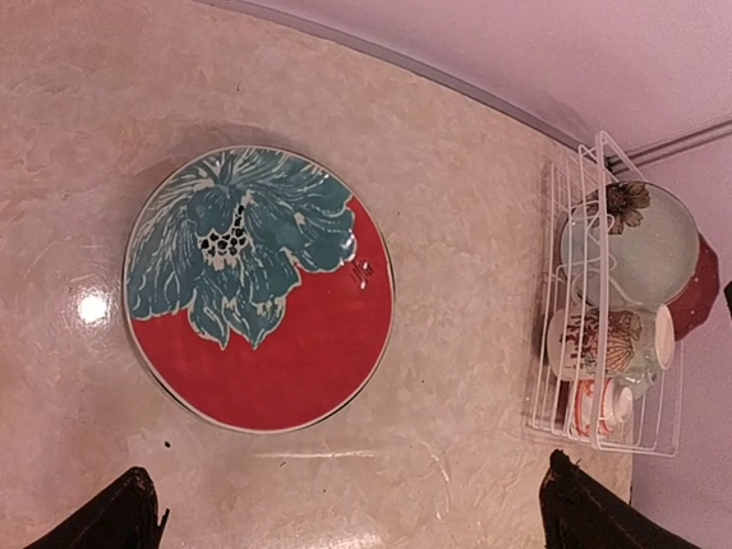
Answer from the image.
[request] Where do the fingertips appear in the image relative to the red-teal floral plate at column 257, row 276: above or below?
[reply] Below.
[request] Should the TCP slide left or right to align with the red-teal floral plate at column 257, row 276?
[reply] Left.
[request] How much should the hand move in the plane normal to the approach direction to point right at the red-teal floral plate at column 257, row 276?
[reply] Left: 2.5in / down: 2.5in.
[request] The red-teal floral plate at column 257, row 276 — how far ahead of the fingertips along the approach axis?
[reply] 9.3in.
